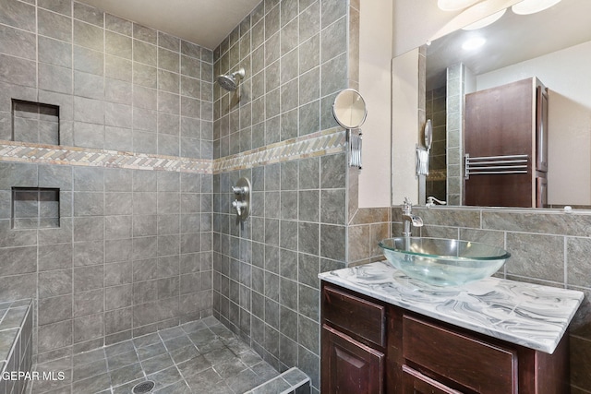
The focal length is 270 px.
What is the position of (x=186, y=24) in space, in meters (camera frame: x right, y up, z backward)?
(-0.94, 1.50, -2.35)

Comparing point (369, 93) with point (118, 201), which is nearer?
point (369, 93)

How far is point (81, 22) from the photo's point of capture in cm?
213

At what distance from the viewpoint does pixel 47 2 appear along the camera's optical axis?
6.59 feet

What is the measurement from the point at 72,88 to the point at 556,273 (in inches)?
124

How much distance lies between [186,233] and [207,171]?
0.66 metres

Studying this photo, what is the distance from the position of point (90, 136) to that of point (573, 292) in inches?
119

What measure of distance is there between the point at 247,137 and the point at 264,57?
24.2 inches

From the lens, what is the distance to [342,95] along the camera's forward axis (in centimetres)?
139

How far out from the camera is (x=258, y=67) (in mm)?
2109

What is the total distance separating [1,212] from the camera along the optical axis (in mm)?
1882

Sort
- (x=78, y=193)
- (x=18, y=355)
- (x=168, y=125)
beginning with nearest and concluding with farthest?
1. (x=18, y=355)
2. (x=78, y=193)
3. (x=168, y=125)

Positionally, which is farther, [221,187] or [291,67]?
[221,187]

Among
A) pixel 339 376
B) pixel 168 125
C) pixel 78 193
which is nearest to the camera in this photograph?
pixel 339 376

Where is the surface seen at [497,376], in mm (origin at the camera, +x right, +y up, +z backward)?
(525, -469, -704)

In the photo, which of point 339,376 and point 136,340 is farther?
point 136,340

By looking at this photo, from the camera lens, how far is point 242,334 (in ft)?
7.47

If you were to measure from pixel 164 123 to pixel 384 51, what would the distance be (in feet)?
6.49

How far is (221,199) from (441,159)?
6.33ft

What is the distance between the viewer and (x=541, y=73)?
1140mm

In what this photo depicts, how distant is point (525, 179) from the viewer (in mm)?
1163

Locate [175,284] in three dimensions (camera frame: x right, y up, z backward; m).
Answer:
(-1.13, -0.83, -2.55)

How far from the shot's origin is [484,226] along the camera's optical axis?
1255mm
